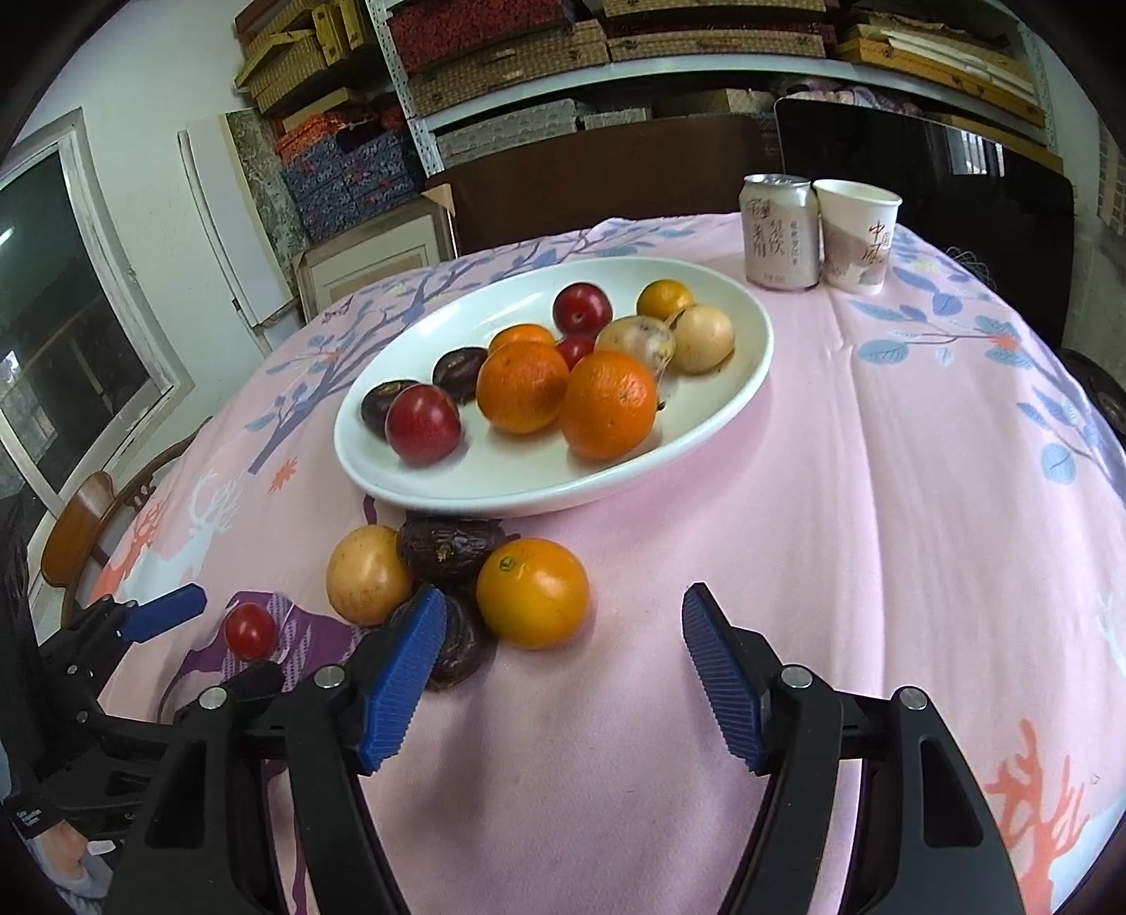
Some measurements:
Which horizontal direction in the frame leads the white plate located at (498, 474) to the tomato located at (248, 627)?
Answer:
Left
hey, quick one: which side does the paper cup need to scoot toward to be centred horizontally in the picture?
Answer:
Left
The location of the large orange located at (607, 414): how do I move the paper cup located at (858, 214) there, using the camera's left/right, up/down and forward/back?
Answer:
Left: 19.4 centimeters, then down: 16.6 centimeters, then back: 4.5 centimeters
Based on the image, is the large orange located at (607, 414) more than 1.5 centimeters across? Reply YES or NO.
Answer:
YES
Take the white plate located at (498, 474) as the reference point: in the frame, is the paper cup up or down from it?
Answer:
Up
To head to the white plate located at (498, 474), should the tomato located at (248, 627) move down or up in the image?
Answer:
Up
